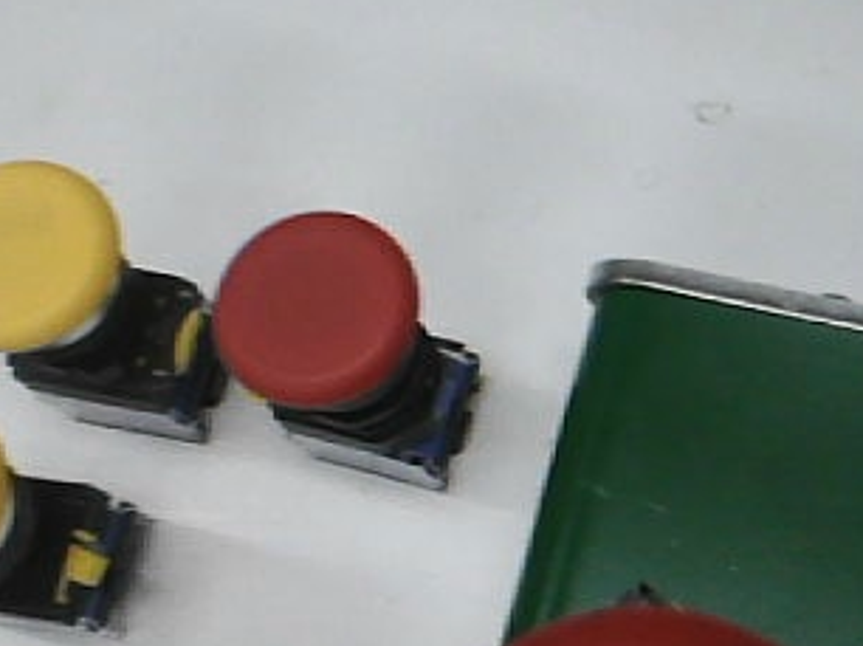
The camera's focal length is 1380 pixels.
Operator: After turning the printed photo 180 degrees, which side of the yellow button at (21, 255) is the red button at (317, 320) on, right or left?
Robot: left
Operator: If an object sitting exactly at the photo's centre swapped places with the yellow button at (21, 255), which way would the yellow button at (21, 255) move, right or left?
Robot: right
